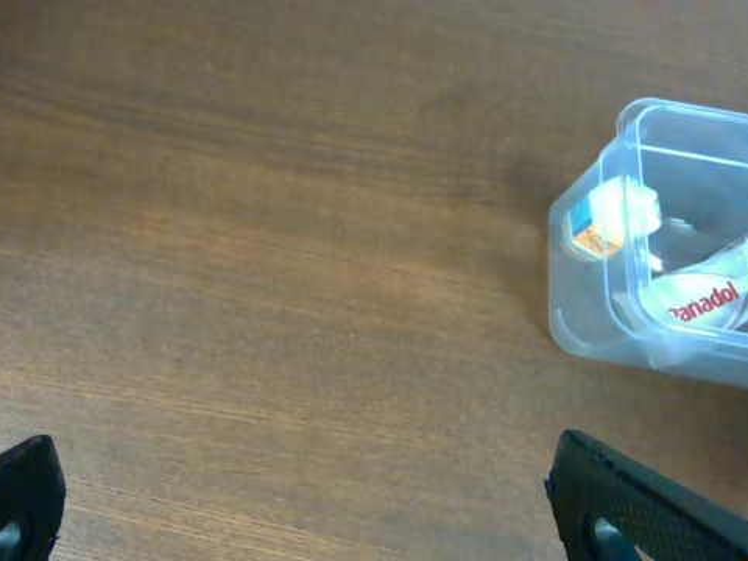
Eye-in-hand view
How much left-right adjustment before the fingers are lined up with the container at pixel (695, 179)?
0.245 meters to the right.
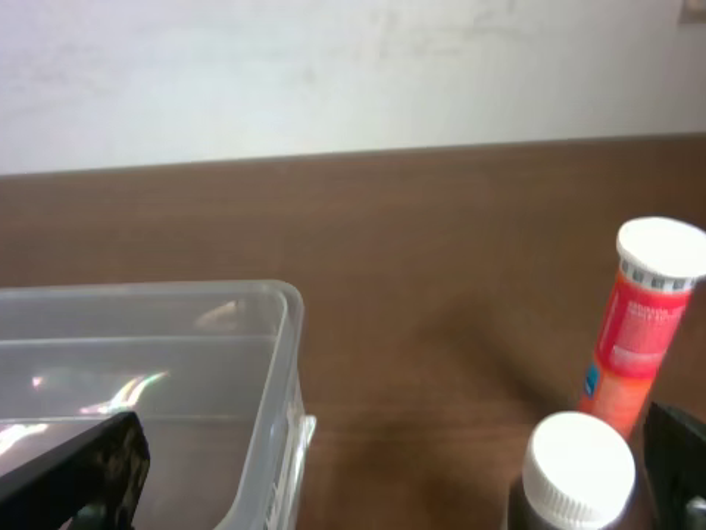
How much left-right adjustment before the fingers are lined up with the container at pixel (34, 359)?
0.185 meters to the left.
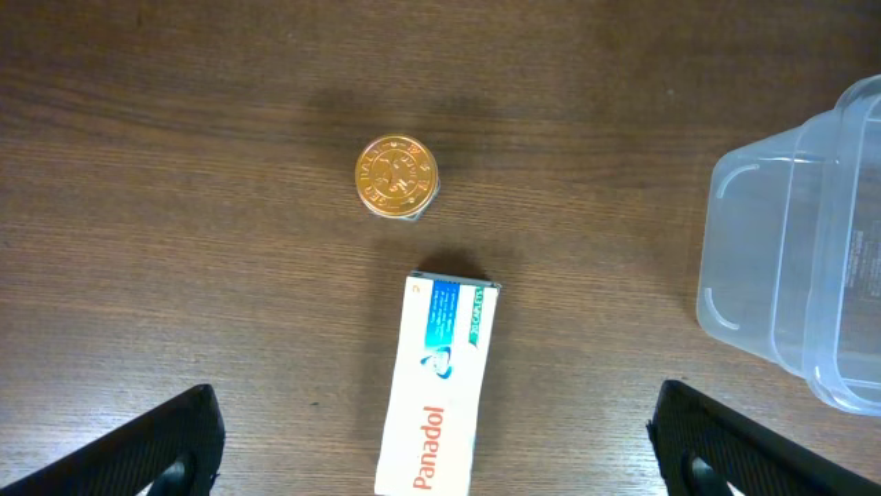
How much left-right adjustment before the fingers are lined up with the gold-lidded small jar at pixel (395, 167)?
0.022 meters to the left.
